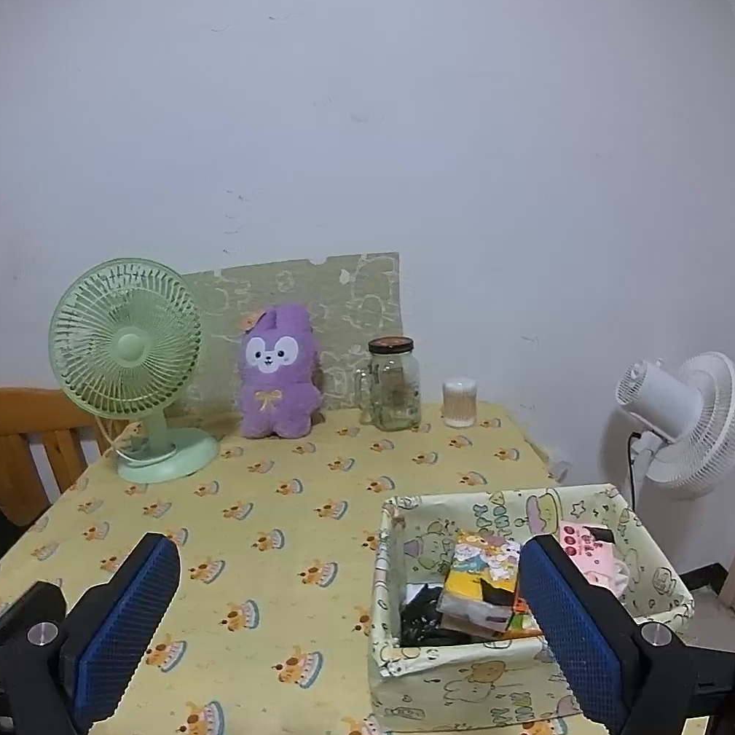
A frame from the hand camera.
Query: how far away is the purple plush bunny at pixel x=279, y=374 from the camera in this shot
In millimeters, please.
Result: 713
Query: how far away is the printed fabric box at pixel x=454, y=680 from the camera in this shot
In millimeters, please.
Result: 209
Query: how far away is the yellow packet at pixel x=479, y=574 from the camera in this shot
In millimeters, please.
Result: 272
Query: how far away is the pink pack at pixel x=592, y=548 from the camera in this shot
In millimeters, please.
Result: 263
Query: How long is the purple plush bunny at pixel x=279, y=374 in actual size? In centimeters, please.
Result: 22.4
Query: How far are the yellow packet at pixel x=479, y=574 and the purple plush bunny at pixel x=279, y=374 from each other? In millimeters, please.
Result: 511
